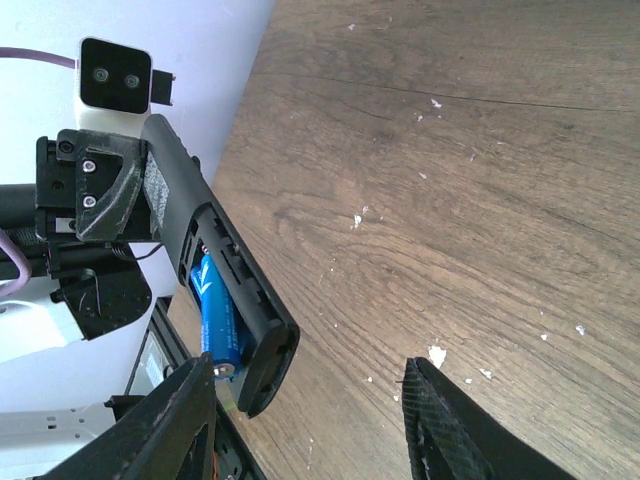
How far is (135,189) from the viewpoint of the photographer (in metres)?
0.199

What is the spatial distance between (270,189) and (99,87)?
12.33 inches

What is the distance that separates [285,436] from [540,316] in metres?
0.316

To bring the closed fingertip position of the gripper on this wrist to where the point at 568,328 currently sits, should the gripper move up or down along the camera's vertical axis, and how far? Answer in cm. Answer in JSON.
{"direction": "down", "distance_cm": 2.7}

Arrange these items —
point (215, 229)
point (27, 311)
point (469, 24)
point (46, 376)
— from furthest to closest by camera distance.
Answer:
point (46, 376) → point (469, 24) → point (27, 311) → point (215, 229)

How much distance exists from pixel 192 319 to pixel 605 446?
0.571 m

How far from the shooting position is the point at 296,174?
51.3cm

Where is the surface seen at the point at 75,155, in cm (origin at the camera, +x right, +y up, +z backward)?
(-14.6, 5.1, -23.3)

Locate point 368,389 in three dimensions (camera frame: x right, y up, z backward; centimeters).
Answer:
(4.9, -14.6, -37.9)

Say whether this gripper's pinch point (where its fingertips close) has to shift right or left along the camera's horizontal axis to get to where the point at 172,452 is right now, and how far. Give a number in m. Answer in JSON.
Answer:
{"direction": "left", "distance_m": 0.022}

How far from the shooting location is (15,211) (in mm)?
273

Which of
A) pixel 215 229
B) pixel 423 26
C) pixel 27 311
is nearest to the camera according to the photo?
pixel 215 229

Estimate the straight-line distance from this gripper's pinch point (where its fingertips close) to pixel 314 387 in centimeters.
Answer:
36.1

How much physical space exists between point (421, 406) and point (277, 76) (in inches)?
23.27

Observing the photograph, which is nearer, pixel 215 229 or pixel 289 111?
pixel 215 229

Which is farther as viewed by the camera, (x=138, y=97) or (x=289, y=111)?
(x=289, y=111)

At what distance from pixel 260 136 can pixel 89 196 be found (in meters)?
0.391

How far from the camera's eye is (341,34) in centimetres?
49.1

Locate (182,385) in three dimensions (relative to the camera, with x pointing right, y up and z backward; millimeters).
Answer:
(-25, -27, -73)

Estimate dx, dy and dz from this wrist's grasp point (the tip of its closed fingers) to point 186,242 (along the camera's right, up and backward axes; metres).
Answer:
(-0.050, 0.033, -0.049)

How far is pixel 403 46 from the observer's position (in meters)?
0.414

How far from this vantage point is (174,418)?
2.51 inches

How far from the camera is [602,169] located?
267 mm

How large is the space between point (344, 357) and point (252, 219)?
0.256 m

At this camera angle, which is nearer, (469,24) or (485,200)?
(485,200)

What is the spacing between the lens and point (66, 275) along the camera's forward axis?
308mm

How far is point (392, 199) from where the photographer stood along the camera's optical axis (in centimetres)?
39.4
